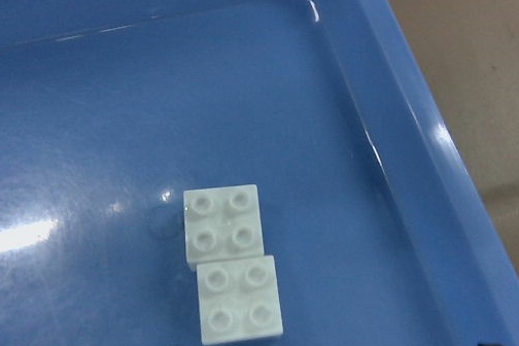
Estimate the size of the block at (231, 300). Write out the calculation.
Actual span ≈ 3.1 cm
Edge pixels: (199, 305), (278, 295)
Span in the image = √((278 - 199)² + (305 - 295)²) = 80 px
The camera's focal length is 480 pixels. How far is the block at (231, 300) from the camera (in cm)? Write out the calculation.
Distance from the camera = focal length · actual span / span in the image = 480 · 3.1 / 80 = 18.6 cm
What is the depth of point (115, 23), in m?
0.255
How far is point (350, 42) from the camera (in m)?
0.248
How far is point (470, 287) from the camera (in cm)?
19.7
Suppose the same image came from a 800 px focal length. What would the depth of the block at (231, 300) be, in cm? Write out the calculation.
Distance from the camera = focal length · actual span / span in the image = 800 · 3.1 / 80 = 31.0 cm
